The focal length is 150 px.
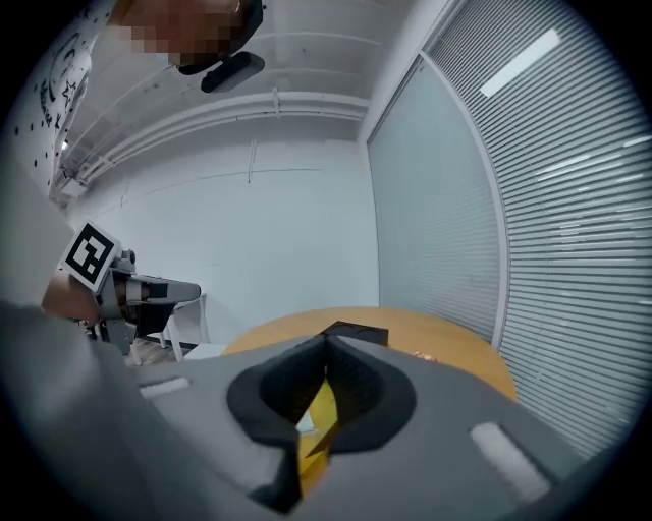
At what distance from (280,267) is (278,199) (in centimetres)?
75.7

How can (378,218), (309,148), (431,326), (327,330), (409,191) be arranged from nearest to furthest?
(327,330), (431,326), (409,191), (378,218), (309,148)

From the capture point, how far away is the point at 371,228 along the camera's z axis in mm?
1622

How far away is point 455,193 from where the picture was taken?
1.975ft

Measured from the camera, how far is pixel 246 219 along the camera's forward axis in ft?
5.18

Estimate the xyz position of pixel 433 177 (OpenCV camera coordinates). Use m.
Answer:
(0.616, -0.489, 0.728)

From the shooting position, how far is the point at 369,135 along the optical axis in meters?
1.36

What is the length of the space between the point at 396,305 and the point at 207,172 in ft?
8.61

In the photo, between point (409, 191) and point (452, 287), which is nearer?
point (452, 287)

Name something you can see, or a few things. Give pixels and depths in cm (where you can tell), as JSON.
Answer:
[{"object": "yellow container", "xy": [318, 412]}, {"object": "dark box", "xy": [357, 333], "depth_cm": 48.9}]

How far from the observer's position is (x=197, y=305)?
57.89 inches

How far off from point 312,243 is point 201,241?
133.7 cm

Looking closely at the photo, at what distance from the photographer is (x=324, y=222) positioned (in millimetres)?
1662

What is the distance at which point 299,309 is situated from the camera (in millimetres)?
1638

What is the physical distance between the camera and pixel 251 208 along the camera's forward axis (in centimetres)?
158.6

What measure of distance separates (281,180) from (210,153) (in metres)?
1.17

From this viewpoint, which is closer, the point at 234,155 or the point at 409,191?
the point at 409,191

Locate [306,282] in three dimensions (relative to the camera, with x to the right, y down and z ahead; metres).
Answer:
(-0.235, 0.230, 1.644)
